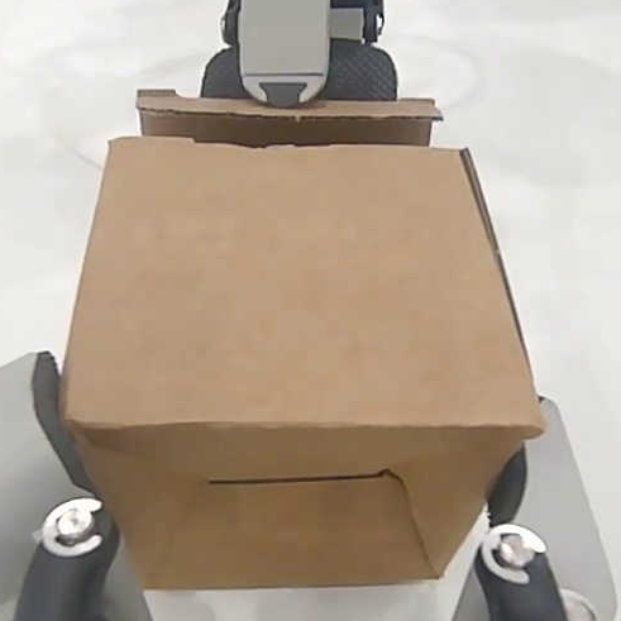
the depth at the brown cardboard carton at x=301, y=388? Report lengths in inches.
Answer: It's about 3.9 inches away.
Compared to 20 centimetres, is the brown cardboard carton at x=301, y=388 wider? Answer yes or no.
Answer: No
